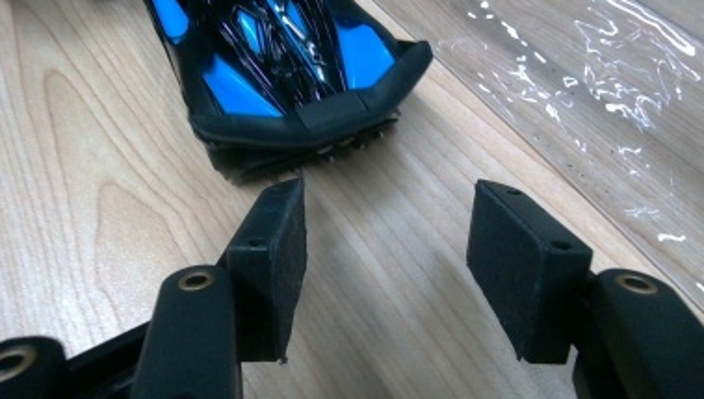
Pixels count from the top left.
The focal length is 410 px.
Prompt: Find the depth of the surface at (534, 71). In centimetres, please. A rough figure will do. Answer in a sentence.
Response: The z-distance from the camera to the surface at (534, 71) is 16 cm.

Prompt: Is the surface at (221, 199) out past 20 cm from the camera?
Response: no

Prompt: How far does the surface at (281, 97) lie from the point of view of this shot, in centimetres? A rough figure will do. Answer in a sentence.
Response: The range from the camera to the surface at (281, 97) is 10 cm.

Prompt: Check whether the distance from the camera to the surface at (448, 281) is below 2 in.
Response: no

